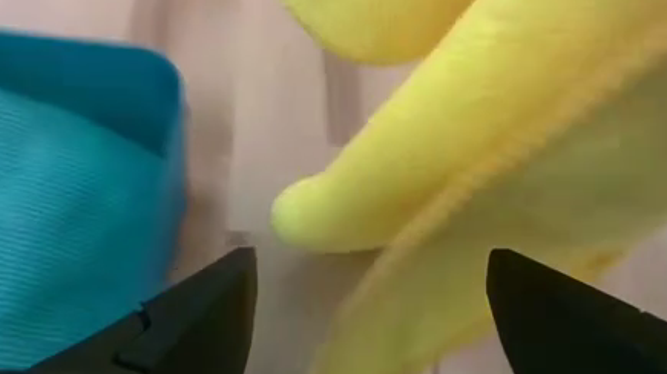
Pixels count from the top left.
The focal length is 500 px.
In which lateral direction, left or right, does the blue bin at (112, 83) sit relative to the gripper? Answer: My answer: left.
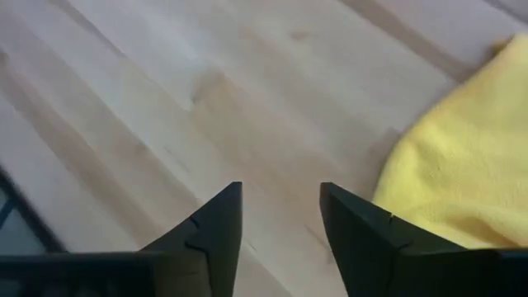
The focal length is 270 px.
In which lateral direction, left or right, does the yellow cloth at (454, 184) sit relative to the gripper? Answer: My answer: right.
